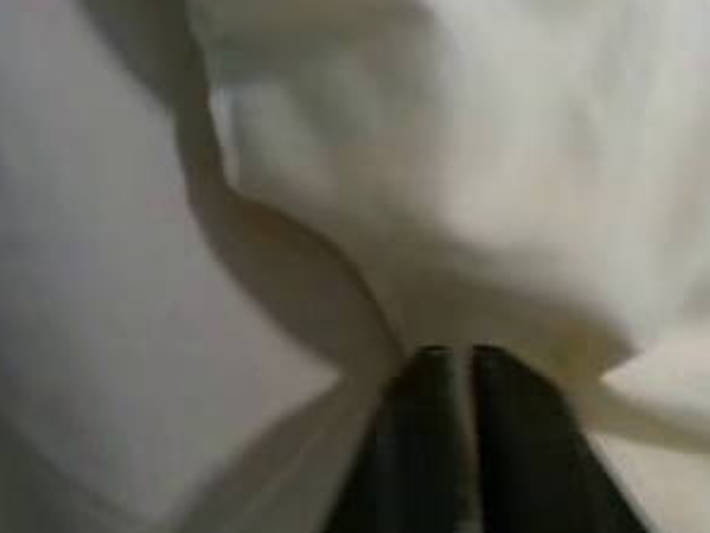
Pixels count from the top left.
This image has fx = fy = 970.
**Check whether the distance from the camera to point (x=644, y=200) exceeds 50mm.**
yes

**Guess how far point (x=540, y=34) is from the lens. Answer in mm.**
93

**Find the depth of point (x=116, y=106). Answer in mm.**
96

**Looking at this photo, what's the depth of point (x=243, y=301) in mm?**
103

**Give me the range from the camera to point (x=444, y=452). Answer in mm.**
81

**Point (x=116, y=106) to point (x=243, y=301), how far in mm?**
24

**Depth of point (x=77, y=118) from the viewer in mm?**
96

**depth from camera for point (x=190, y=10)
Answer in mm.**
93

